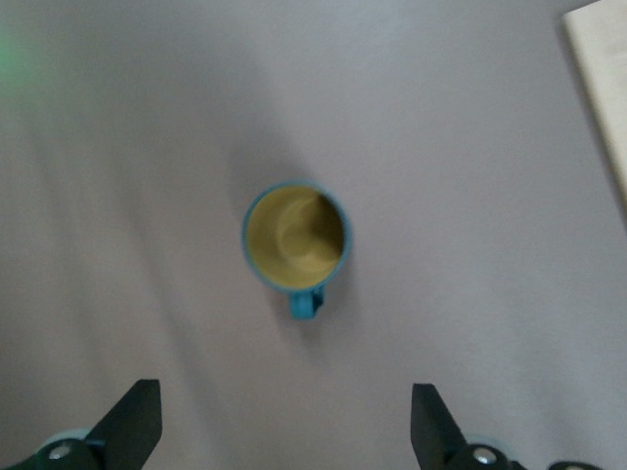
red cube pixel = not in the image
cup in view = true
